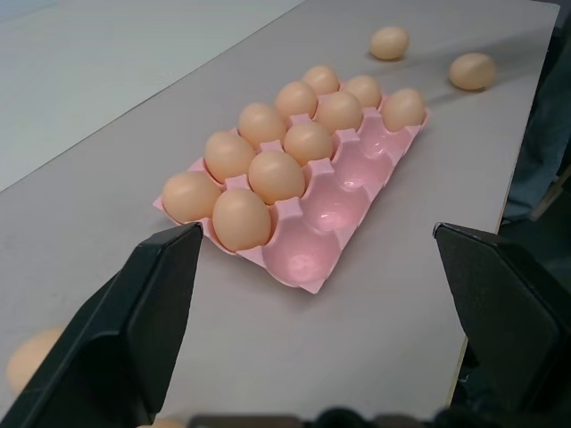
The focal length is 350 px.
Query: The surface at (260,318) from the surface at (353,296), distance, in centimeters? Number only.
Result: 6
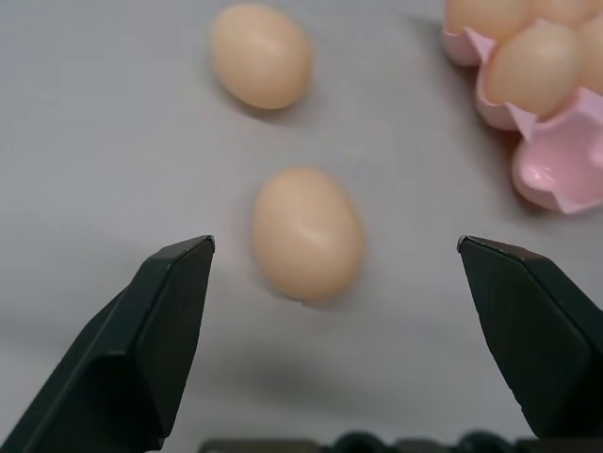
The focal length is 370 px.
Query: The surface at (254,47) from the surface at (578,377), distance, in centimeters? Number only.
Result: 14
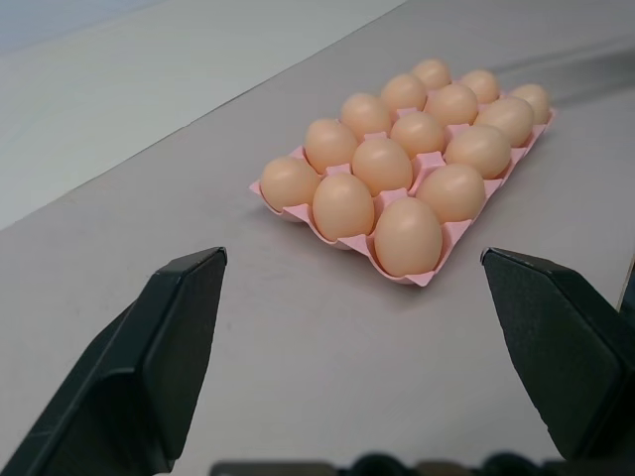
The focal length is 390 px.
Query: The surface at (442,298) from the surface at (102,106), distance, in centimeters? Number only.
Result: 40
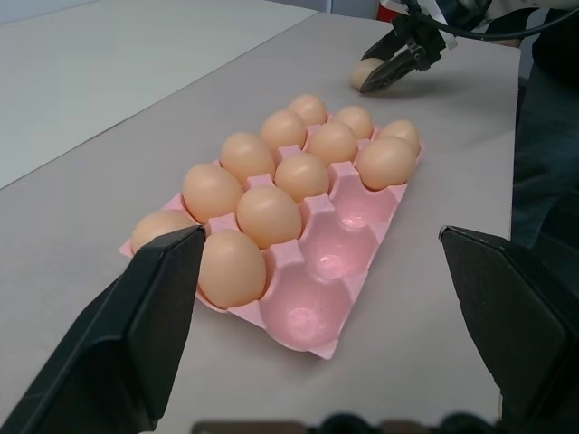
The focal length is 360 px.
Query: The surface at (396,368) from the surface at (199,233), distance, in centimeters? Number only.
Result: 14
